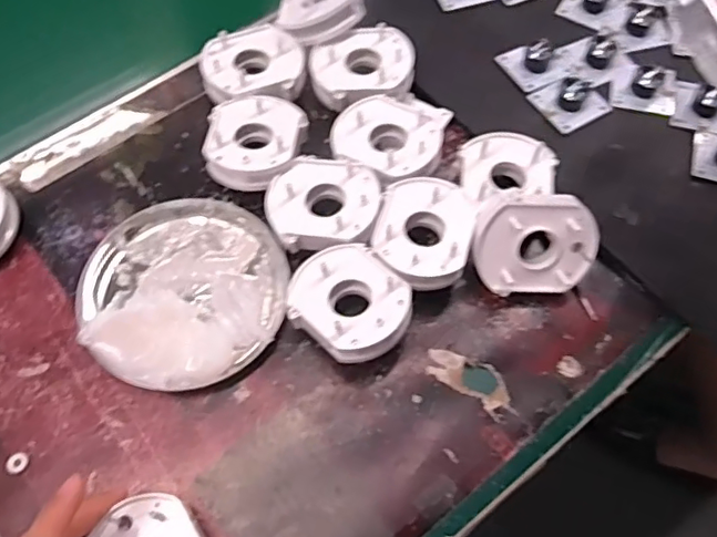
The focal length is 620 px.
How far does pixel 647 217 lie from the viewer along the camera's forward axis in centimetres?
41.8

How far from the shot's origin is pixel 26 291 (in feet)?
1.315

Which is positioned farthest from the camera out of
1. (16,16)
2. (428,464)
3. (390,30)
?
(16,16)

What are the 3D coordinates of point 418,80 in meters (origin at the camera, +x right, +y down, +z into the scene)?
(0.044, -0.139, 0.470)

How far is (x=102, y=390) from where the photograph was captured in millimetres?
370

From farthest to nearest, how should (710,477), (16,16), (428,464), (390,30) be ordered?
(710,477)
(16,16)
(390,30)
(428,464)

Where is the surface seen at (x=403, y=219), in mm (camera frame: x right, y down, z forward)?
(28, -30, 389)

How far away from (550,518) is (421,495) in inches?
34.01

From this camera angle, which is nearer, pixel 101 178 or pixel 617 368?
pixel 617 368

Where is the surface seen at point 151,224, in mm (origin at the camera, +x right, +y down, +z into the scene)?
(-140, -29, 422)

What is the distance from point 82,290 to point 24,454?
0.104m

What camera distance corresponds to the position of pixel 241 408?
366mm

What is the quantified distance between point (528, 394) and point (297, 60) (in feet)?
0.918

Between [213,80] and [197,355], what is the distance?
19.8 cm

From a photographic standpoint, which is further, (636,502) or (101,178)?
(636,502)

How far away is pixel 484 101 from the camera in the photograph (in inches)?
18.27

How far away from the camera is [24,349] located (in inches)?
15.06

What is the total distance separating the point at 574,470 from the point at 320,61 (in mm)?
919

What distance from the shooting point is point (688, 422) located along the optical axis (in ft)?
3.331

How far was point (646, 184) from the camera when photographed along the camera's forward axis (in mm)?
431

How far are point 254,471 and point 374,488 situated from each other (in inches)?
2.73

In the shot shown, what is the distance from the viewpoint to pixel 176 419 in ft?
1.190

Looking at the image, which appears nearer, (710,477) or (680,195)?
(680,195)
